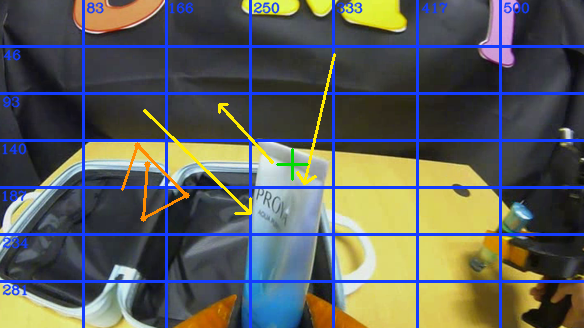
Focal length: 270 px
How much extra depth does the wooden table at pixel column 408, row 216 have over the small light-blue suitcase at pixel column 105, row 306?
27 cm
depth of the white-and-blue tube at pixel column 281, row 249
10 cm
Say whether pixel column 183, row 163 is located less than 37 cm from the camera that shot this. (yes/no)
no
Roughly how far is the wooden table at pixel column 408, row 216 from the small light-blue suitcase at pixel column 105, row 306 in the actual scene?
49 cm
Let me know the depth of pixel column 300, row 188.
10 cm
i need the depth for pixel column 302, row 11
44 cm
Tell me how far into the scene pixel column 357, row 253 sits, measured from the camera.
36 cm
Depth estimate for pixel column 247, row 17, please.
44 cm
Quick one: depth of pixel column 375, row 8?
43 cm
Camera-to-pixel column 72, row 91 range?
47 cm
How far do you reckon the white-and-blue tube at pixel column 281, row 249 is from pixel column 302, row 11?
51 cm
